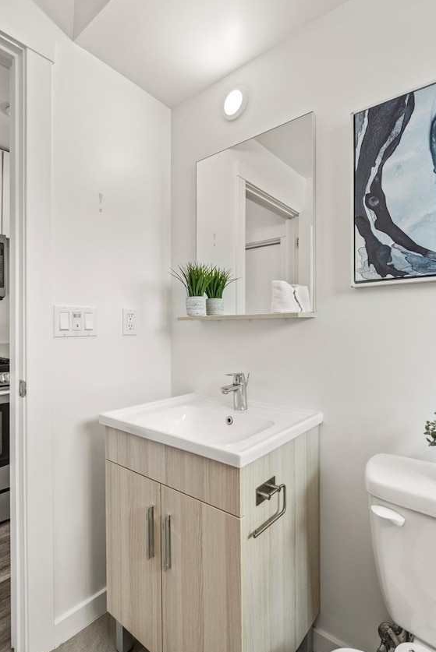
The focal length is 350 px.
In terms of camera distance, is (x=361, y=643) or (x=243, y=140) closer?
(x=361, y=643)

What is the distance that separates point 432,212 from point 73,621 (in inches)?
75.1

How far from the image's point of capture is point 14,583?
1.24 metres

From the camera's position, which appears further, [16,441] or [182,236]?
[182,236]

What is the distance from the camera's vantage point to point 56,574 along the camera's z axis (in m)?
1.30

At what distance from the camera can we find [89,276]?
4.75ft

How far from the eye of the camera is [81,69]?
1.43 meters

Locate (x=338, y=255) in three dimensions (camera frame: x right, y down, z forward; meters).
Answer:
(0.42, -0.24, 1.21)

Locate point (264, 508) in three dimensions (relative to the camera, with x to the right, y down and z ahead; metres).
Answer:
(0.13, 0.51, 0.95)

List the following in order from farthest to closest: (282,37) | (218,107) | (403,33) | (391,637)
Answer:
(218,107)
(282,37)
(403,33)
(391,637)

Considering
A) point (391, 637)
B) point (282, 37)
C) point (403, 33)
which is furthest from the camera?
point (282, 37)

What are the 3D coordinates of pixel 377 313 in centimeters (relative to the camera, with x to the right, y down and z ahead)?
(52, -4, 111)

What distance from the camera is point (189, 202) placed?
5.65 feet

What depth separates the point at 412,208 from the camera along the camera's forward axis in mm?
1028

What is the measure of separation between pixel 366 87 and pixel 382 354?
0.88 metres

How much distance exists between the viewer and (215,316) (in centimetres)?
148

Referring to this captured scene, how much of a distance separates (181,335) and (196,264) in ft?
1.18

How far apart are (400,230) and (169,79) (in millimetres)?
1252

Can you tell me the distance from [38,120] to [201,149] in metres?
0.69

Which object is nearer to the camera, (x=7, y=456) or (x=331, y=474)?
(x=331, y=474)

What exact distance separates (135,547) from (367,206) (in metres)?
1.36

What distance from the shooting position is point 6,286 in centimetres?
248

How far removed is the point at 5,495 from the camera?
2.17 meters
